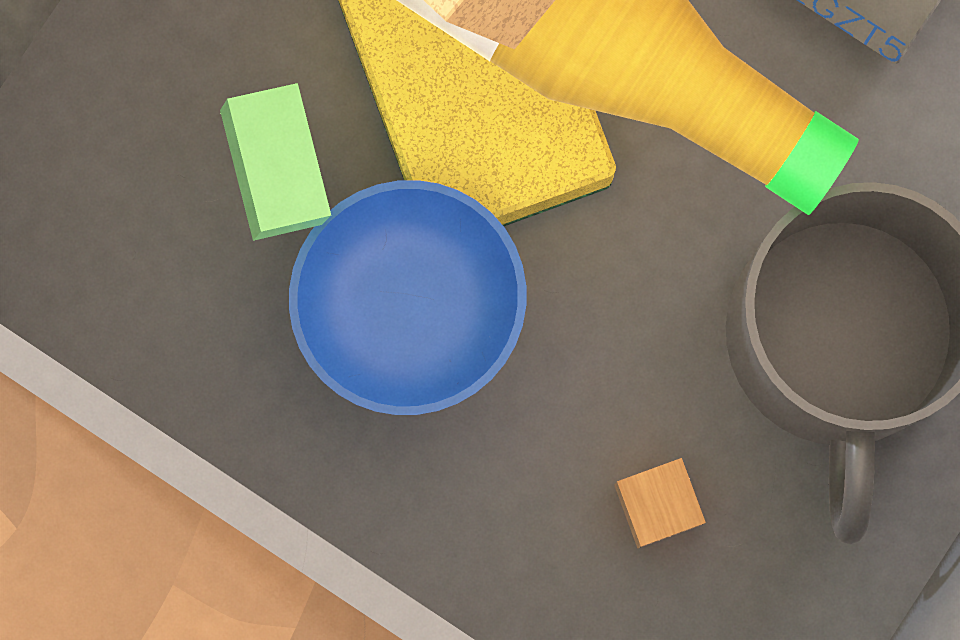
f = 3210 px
Question: From this vantage point, how far off is the block seen at (659, 503)? Tell me briefly.
Answer: Its depth is about 1.12 meters.

Question: Camera distance of the mug seen at (851, 329)? Tell me briefly.
Answer: Depth: 1.15 meters.

Question: what depth is the bowl seen at (407, 297) at
Tell me briefly.
Answer: I'd say 1.12 meters.

Question: Where along the depth axis is the spot at (201, 308), counting from the camera? Tell me briefly.
Answer: The camera is 1.16 meters from the spot at (201, 308).

Question: what is distance of the spot at (495, 109) to the camera
Tell me briefly.
Answer: It's 1.13 meters away.

Question: What distance is the spot at (868, 474) from the camera at? Tell me briefly.
Answer: The spot at (868, 474) sits about 1.07 meters away.

